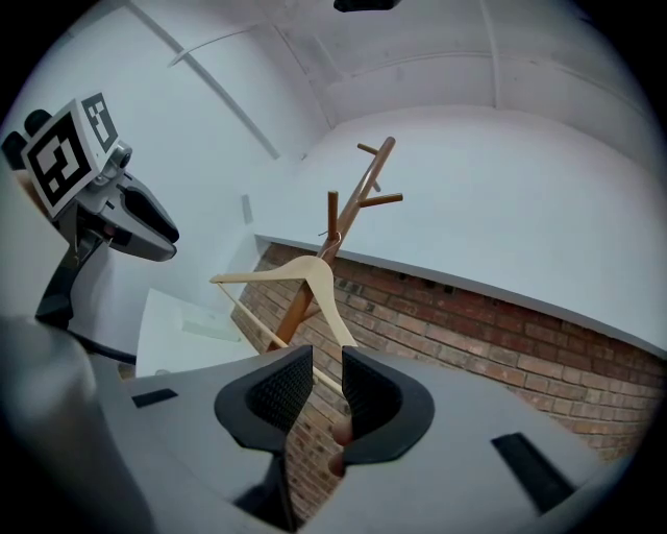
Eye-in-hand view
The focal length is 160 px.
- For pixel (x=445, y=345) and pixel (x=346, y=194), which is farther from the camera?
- Pixel (x=346, y=194).
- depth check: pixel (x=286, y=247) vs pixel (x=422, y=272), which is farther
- Pixel (x=286, y=247).
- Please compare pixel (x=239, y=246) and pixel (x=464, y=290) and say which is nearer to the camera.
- Pixel (x=464, y=290).
